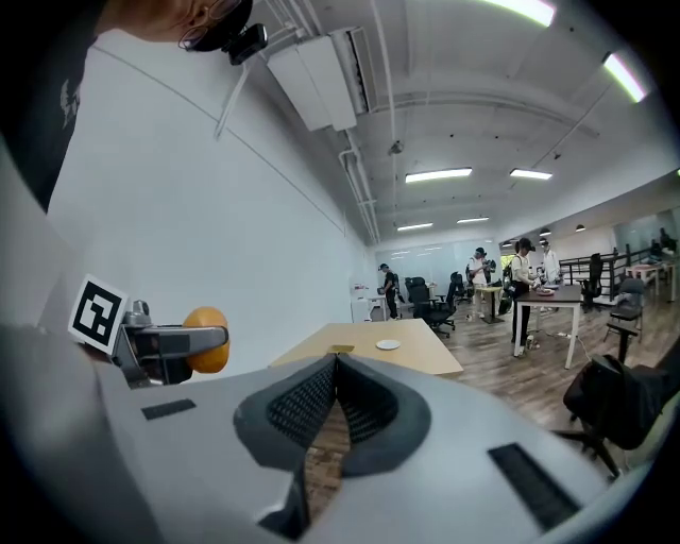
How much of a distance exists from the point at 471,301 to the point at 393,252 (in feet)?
10.10

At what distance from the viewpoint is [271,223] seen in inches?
38.63

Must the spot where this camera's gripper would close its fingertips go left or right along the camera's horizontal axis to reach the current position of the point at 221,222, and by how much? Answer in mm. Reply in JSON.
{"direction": "left", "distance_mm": 540}

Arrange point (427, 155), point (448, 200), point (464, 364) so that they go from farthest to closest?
point (448, 200), point (427, 155), point (464, 364)

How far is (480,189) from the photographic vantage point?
3.50 m

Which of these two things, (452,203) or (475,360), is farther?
(452,203)

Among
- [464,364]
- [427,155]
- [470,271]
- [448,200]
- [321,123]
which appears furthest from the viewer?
[448,200]

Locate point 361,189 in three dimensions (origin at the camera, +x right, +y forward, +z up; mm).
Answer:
(394, 2762, 1537)

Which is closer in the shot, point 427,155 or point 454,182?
point 427,155

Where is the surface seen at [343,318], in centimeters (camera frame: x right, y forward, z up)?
(4.7, 225.8, -66.0)

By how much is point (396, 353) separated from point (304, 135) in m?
2.34

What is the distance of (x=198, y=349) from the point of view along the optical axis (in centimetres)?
11.8

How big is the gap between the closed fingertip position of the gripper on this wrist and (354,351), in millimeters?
929

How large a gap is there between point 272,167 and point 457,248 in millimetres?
5720

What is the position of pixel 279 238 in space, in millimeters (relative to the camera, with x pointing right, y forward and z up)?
(-419, 1059, 236)

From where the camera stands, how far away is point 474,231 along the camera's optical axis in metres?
4.48

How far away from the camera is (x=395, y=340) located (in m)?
1.02

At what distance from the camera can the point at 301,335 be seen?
3.882 ft

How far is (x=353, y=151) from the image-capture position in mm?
1617

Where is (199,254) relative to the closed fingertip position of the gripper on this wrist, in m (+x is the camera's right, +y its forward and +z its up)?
(-0.553, 0.407, 0.125)

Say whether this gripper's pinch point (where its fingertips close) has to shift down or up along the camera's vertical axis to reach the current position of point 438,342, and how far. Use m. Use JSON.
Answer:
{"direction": "down", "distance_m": 0.375}

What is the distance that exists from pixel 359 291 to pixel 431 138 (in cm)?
300.8

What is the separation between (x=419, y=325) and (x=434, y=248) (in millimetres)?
4532

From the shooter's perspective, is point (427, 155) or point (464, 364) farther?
point (427, 155)

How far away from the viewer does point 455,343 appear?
2.04 m

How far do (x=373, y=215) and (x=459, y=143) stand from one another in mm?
2275

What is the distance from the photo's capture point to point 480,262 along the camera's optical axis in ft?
9.56
